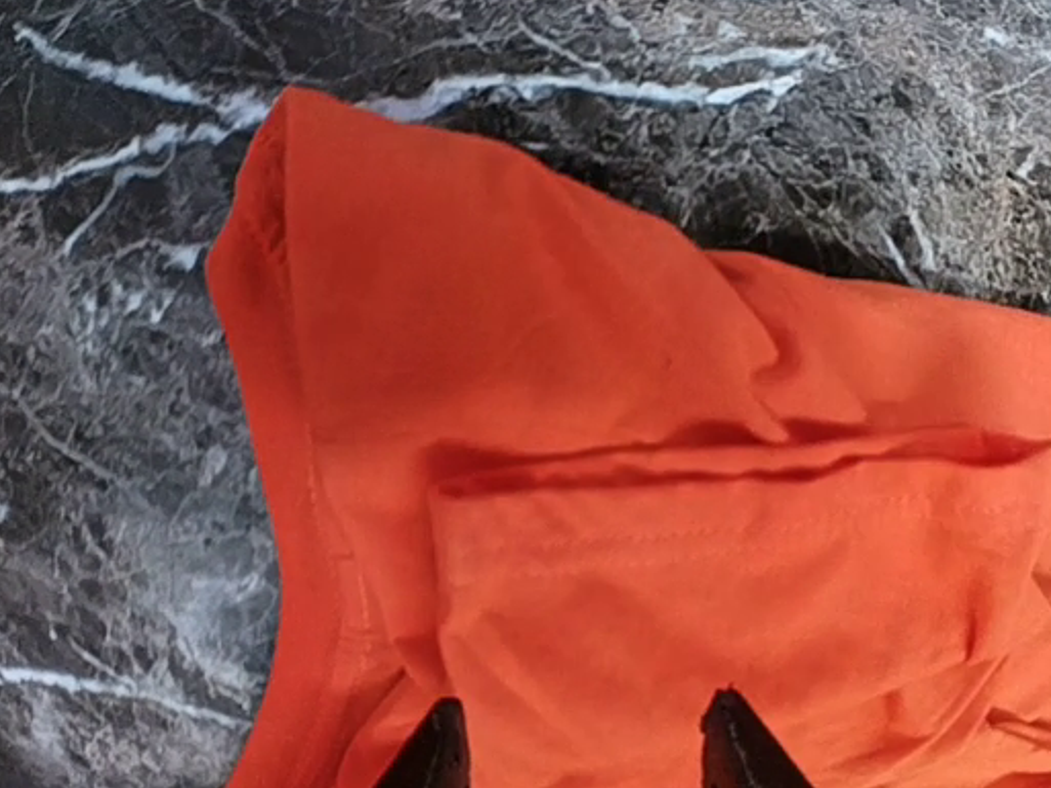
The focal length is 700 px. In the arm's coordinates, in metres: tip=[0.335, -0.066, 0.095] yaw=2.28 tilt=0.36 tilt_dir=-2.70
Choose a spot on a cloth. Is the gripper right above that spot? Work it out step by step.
Cloth: at (601, 471)
Where the gripper would land: (561, 580)
Offset right in the image ≈ 0.010 m
Offset up in the image ≈ 0.023 m
Image right, in the arm's axes = (cos(yaw), sin(yaw)) = (cos(2.28), sin(2.28)) = (-0.651, 0.759)
Image up, in the arm's axes = (-sin(yaw), cos(yaw)) = (-0.759, -0.651)
Move = offset right × image right + offset up × image up = 0.010 × (-0.651, 0.759) + 0.023 × (-0.759, -0.651) = (-0.024, -0.007) m
Goal = tip + move = (0.335, -0.066) + (-0.024, -0.007) = (0.311, -0.073) m
Distance to move = √((-0.024)² + (-0.007)²) = 0.025 m
Lined up (within 0.02 m)? 0.025 ≥ 0.02, so no
